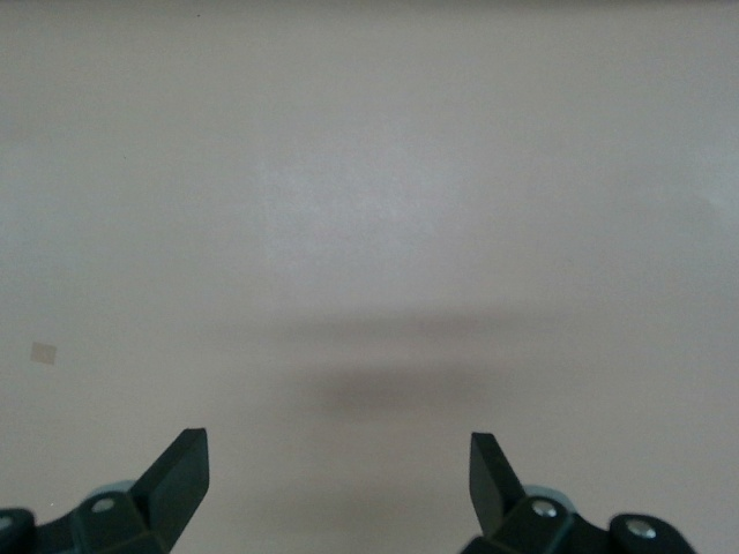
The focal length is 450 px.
The spot at pixel 336,67 — depth in inches? Reply in plain English.
I'd say 20.9 inches.
Would you say the spot at pixel 522,352 sits under 40 inches away from the camera?
Yes
What distance is the spot at pixel 590,226 from the camera at in inches? Reply in plain English.
That's 21.2 inches.
Find out if the spot at pixel 564,436 is farther than 11 inches from the camera
Yes
What's the camera depth reading for the spot at pixel 245,179 in inches? Reply in plain English.
It's 21.1 inches away.
Which one is less deep in the scene, the spot at pixel 498,458 or the spot at pixel 219,196? Reply in plain English.
The spot at pixel 498,458, it seems.
